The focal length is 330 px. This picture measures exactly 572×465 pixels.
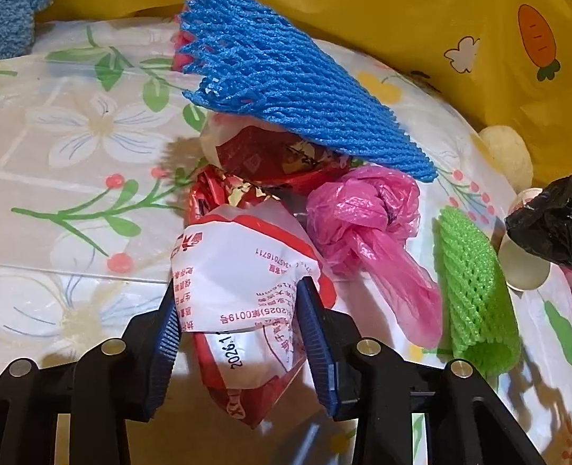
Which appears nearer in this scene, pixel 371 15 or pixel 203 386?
pixel 203 386

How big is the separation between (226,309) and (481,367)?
0.500ft

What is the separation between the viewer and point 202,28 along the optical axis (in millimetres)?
106

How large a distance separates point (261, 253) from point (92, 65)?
0.232 meters

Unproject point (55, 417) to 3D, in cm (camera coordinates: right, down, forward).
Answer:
(-5.7, 5.0, 5.7)

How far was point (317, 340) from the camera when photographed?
8.7 centimetres

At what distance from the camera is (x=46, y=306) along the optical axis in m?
0.105

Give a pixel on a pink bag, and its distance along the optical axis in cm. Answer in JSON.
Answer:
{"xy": [368, 215], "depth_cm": 14.5}

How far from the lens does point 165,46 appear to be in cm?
26.5

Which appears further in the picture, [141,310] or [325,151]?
[325,151]

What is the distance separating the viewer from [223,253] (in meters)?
0.106

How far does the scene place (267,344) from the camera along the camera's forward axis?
9.7 centimetres

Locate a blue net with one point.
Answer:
(288, 72)

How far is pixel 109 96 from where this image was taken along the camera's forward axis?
200mm

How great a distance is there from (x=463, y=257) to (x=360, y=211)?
0.095 metres

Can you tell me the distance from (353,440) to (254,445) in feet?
0.143

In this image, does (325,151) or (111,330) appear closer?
(111,330)

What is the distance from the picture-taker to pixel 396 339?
159mm

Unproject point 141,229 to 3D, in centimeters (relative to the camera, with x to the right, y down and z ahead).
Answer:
(-7.1, -0.1, 14.7)

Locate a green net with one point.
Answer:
(479, 295)
